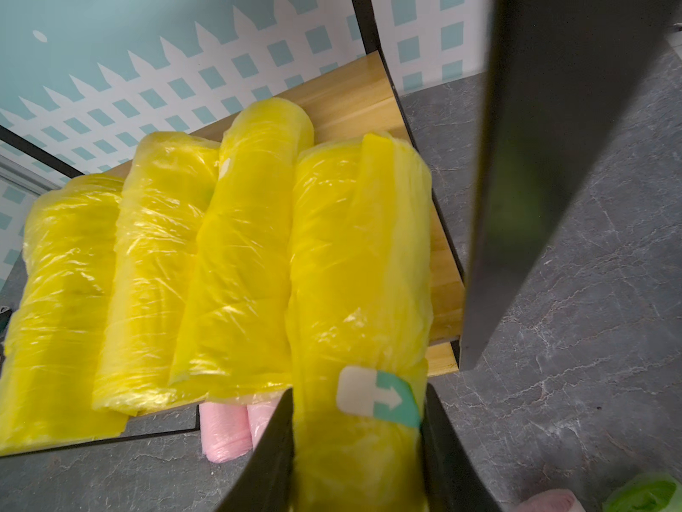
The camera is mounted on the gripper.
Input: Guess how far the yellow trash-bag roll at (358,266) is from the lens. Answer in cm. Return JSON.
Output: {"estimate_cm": 9.2}
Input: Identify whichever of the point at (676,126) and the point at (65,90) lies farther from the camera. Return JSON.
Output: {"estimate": "point at (65,90)"}
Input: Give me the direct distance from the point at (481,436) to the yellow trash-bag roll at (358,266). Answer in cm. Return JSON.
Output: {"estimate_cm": 24.1}
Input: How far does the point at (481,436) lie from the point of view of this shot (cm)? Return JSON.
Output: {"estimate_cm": 24.7}
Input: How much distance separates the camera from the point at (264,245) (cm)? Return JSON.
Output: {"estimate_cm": 12.1}
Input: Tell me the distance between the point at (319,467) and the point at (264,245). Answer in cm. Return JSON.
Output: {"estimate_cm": 7.7}
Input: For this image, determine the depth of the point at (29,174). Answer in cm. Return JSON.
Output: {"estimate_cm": 65.5}
